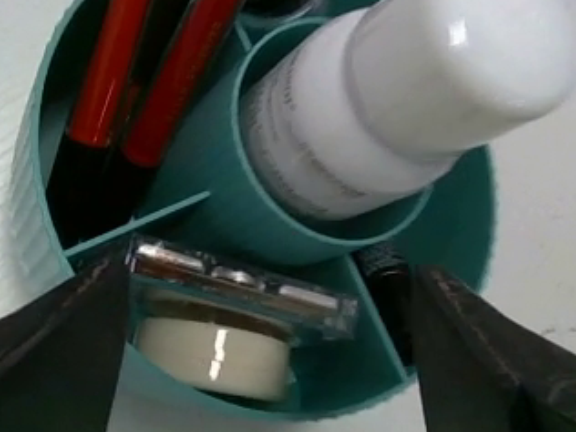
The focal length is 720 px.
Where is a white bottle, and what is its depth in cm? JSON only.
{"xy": [465, 53], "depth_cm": 12.2}
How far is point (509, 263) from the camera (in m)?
0.360
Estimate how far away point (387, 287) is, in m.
0.225
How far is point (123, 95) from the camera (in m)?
0.202
